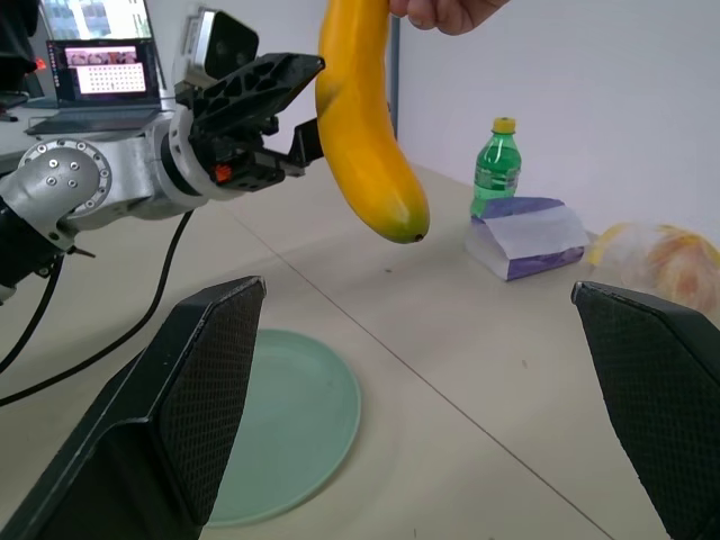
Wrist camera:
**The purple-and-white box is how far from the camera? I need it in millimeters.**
556 mm

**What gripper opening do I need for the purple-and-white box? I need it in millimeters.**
105 mm

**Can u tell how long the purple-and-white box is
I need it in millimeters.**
154 mm

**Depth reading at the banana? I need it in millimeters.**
241 mm

